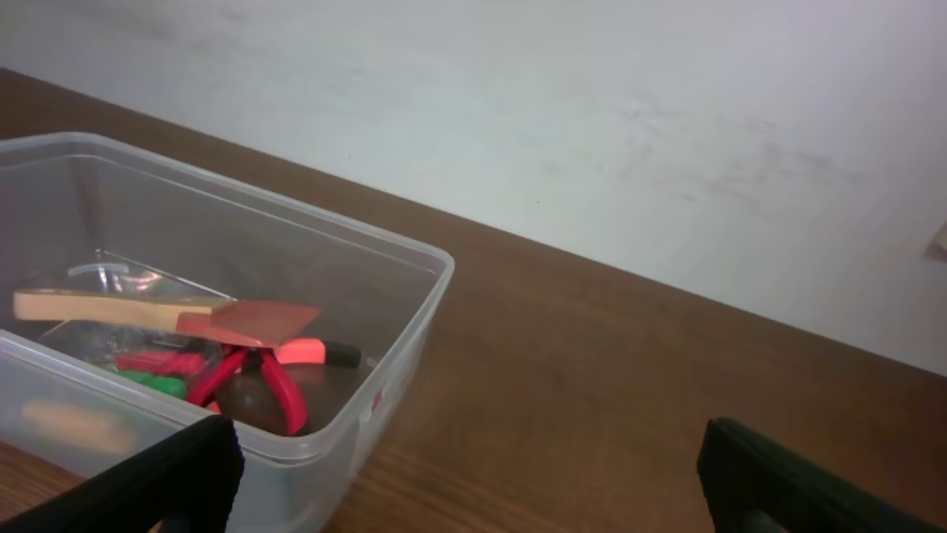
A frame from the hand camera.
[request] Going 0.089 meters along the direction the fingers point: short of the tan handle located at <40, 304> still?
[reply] Yes
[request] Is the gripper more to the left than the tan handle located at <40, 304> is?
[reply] No
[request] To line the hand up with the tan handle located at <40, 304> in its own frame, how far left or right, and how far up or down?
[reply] 0.273 meters to the left and 0.077 meters down
